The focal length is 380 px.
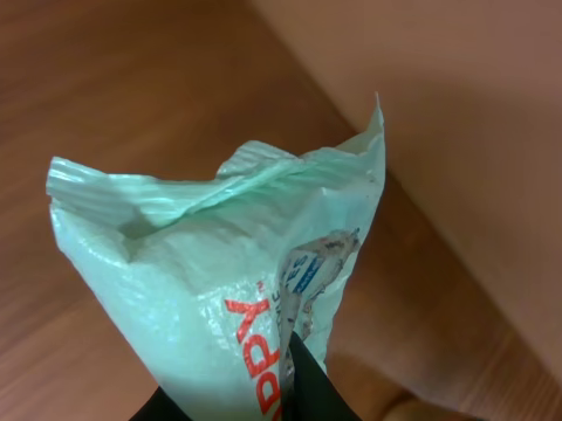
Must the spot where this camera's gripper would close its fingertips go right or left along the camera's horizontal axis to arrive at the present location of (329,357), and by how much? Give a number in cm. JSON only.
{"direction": "right", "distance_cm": 4.4}

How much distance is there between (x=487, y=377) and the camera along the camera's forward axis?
33.6 cm

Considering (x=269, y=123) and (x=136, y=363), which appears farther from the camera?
(x=269, y=123)

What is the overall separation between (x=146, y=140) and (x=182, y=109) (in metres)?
0.040

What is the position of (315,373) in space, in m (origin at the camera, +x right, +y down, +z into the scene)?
(0.006, 0.030, 0.070)

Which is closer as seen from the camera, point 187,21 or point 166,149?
point 166,149

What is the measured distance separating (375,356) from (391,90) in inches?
8.21

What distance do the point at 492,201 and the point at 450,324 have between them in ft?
0.363

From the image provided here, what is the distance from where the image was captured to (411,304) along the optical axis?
325mm

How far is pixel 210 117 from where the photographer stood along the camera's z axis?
0.997 ft

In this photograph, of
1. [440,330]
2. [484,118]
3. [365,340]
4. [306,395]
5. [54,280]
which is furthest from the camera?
[440,330]

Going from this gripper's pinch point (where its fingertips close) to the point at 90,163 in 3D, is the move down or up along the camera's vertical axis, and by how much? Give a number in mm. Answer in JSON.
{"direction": "up", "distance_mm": 68}

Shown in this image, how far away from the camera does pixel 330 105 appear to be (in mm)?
351

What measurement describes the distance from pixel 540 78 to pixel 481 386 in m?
0.245

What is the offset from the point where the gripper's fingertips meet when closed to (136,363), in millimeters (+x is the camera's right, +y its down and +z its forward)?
(-86, 65, 145)

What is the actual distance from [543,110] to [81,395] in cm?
32.9

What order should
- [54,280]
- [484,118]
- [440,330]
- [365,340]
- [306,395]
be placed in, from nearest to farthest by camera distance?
[306,395] < [54,280] < [484,118] < [365,340] < [440,330]

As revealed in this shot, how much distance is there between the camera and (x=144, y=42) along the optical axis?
0.980ft

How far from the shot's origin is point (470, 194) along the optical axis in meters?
0.311

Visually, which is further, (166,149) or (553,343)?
(553,343)

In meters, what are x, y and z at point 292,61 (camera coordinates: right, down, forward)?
(0.009, -0.137, 0.349)

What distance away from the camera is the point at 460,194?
317 mm

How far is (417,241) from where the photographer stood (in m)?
0.344

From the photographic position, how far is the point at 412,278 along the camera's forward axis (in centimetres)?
33.2

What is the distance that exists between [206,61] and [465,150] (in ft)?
0.708

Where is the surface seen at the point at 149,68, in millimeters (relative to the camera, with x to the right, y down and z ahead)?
(-106, -114, 295)

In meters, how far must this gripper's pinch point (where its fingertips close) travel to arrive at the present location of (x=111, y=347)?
0.182
